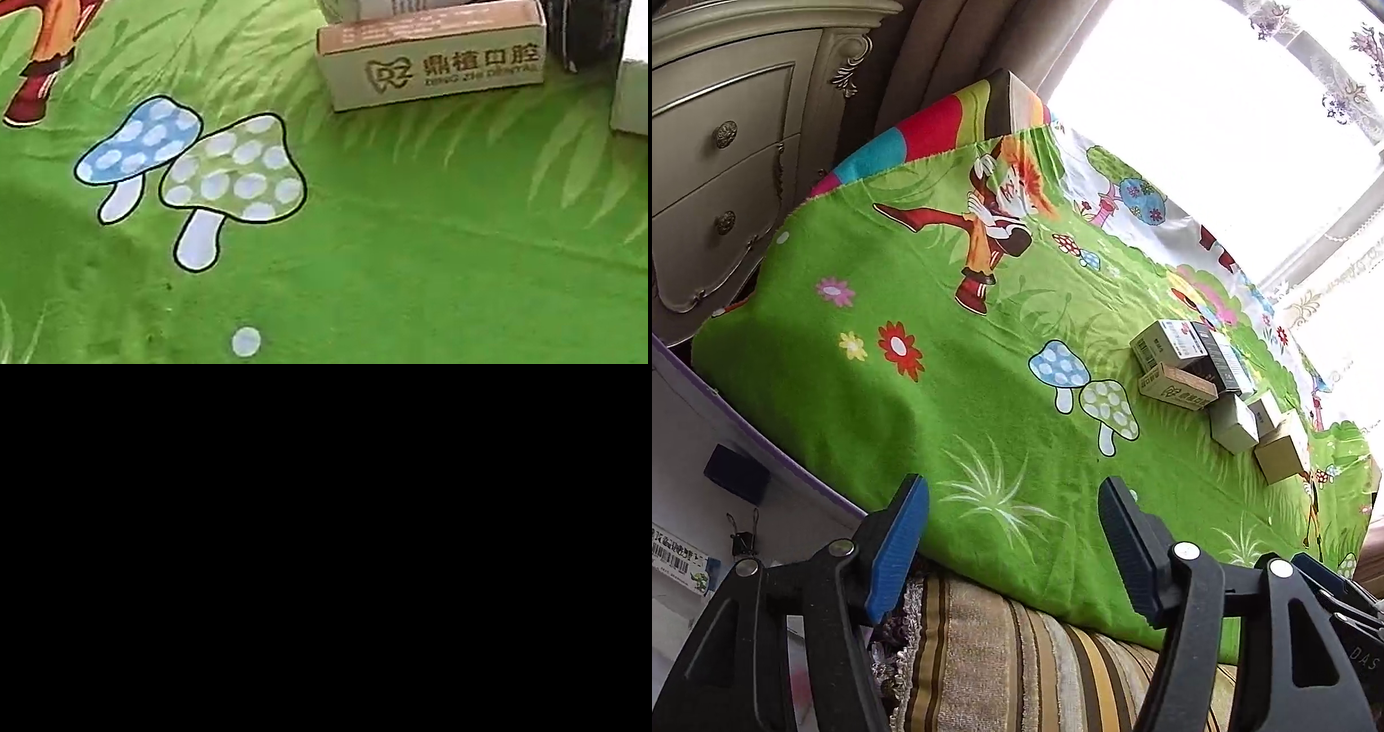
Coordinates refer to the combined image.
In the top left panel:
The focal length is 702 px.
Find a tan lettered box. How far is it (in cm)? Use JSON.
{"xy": [431, 58], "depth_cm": 23.3}
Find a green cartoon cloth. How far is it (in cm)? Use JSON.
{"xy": [398, 357], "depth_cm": 20.4}
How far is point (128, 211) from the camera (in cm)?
24.2
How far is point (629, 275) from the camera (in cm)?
20.7
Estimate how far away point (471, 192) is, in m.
0.230
